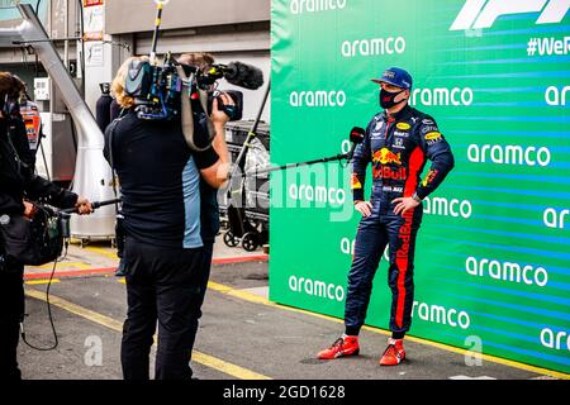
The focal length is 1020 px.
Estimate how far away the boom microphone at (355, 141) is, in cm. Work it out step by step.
Opposite edges: (359, 126), (349, 159)
Physical size across the line of sight ≈ 24.7 cm
Size in pixels = √((359 − 349)² + (159 − 126)²) = 34 px
Distance from the camera = focal length × physical size ÷ size in pixels = 1020 × 24.7 ÷ 34 = 741.0 cm
